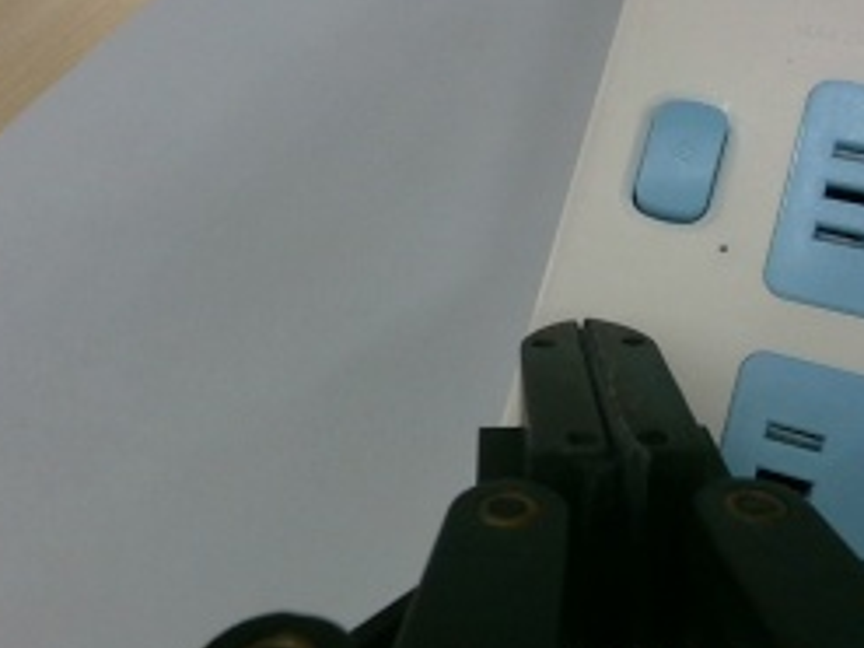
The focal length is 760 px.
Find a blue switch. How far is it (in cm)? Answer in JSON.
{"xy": [680, 159], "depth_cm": 11.4}
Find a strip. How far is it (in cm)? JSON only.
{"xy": [830, 33], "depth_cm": 11.5}
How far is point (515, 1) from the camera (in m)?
0.162
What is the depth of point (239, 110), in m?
0.170
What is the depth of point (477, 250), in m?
0.153
